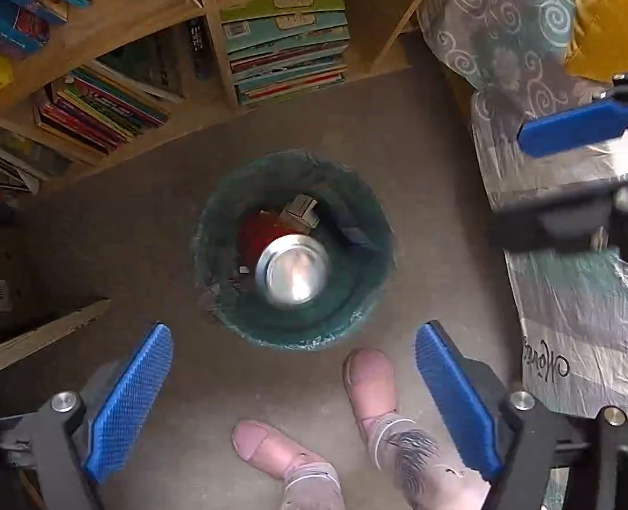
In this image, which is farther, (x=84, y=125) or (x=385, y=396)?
(x=385, y=396)

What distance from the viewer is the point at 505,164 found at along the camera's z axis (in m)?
0.507

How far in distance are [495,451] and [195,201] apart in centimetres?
67.6

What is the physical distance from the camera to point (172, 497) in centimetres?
67.7

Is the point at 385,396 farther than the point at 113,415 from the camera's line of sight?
Yes

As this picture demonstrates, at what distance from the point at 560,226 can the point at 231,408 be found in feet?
2.409

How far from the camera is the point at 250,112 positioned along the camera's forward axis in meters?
0.671

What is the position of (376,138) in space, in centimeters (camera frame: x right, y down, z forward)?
(13.0, -24.0, 70.8)

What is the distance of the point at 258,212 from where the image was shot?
607 mm

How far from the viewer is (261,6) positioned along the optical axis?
420 mm

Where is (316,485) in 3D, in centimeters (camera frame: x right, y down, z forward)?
(0.8, 38.3, 51.0)

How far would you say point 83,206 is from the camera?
0.627 m

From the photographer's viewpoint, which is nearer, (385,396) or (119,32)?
(119,32)

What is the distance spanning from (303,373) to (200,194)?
1.357 ft

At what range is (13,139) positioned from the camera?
379 mm

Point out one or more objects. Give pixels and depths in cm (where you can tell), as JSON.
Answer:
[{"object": "round dark green trash bin", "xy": [367, 304], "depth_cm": 43.3}, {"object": "wooden bookshelf", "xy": [152, 20], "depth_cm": 28.7}, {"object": "red drink can", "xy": [288, 265]}]

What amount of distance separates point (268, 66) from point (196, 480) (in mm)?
872

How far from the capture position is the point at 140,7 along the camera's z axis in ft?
0.920
